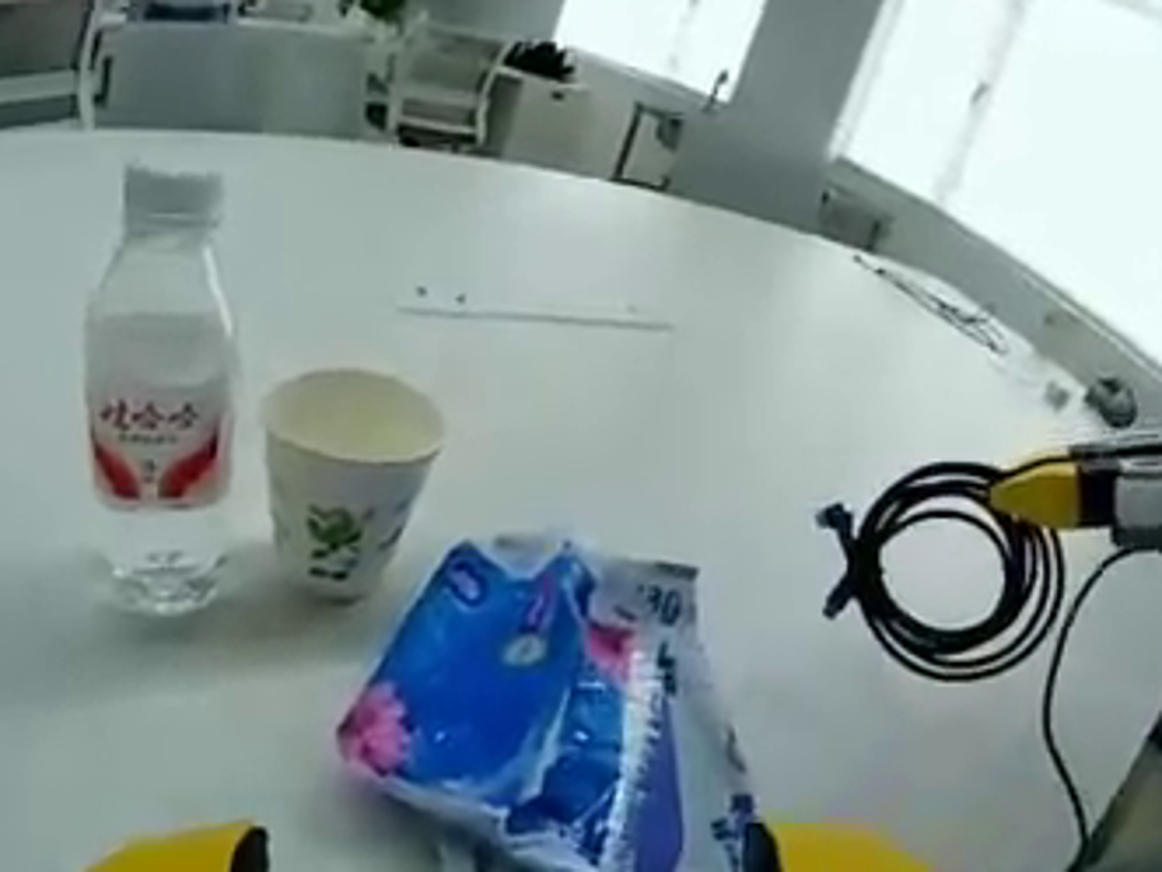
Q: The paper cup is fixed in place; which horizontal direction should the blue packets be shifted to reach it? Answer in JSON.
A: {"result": "left"}
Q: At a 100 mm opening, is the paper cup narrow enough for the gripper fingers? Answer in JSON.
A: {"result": true}
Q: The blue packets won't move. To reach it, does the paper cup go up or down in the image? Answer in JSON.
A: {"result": "down"}
